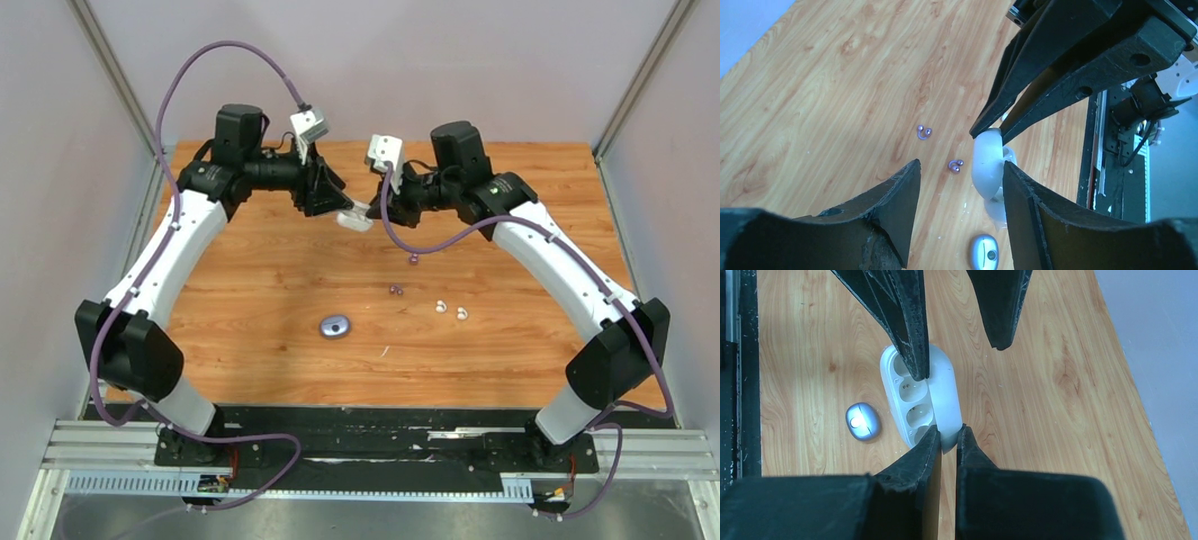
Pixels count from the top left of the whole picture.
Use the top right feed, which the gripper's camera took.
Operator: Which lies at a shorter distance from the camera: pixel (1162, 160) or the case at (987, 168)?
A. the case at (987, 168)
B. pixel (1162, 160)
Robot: A.
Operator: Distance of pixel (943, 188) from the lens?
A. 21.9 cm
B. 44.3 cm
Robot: B.
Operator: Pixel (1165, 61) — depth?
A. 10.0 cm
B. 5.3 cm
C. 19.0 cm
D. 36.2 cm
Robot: A.
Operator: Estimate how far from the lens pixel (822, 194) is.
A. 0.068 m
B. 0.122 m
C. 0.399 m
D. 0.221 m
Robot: C.
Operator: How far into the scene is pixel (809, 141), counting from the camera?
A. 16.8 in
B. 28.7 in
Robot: A.
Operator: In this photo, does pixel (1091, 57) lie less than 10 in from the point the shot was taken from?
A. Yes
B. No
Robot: A.
